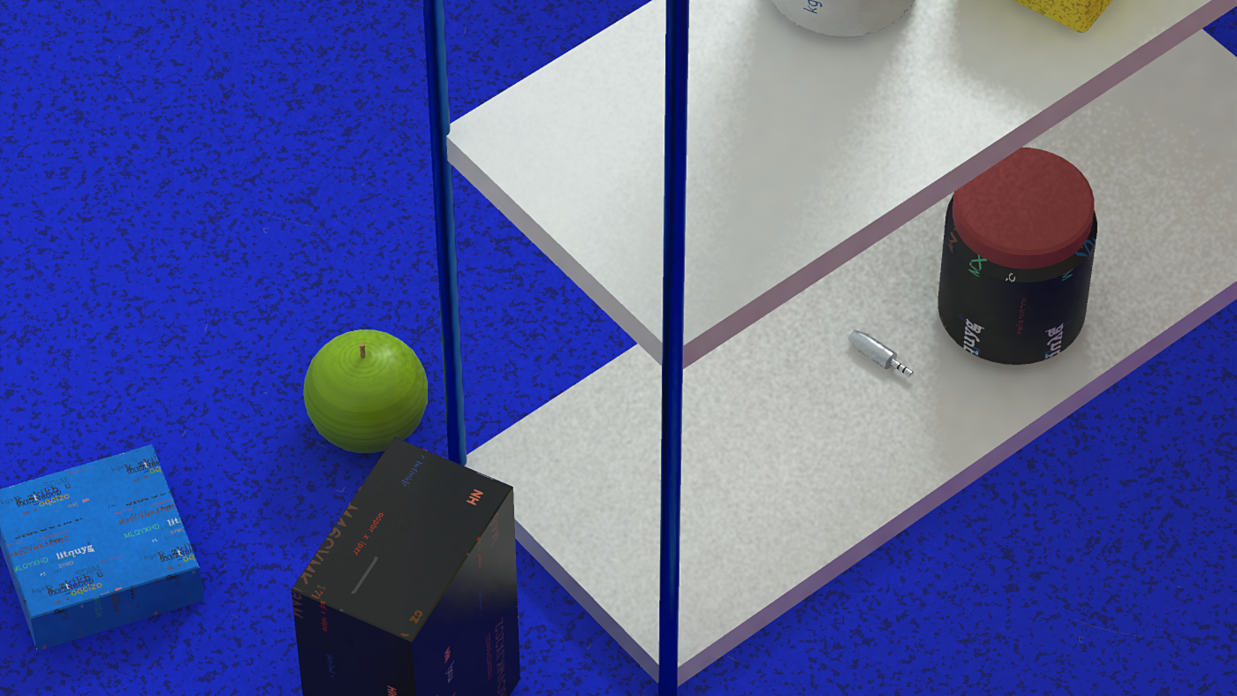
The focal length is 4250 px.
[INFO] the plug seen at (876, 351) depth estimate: 221 centimeters
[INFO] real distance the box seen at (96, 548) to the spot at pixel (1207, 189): 63 centimeters
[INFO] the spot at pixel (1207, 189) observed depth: 229 centimeters
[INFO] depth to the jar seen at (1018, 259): 215 centimeters
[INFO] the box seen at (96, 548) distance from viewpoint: 213 centimeters
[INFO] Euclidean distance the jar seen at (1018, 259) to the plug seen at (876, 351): 11 centimeters
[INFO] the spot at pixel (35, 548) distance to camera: 213 centimeters
